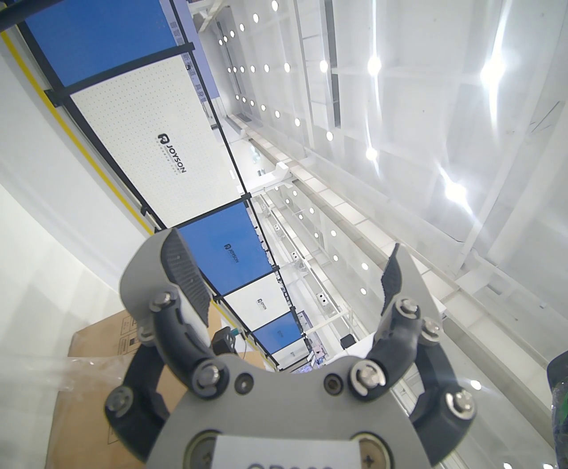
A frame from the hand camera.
From the camera's viewpoint, the farther of the surface at (x=452, y=228) and the surface at (x=322, y=96) is the surface at (x=322, y=96).
The distance from the surface at (x=329, y=116) to the surface at (x=429, y=102) is 2.6 m.
Between the surface at (x=218, y=262) and the surface at (x=429, y=102), the one that comes first in depth is the surface at (x=218, y=262).
From the lens, the surface at (x=370, y=49) is about 3.9 m away.
From the viewpoint of this photo, the surface at (x=373, y=9) is 3.4 m away.
The surface at (x=329, y=116) sits 5.7 m from the camera.
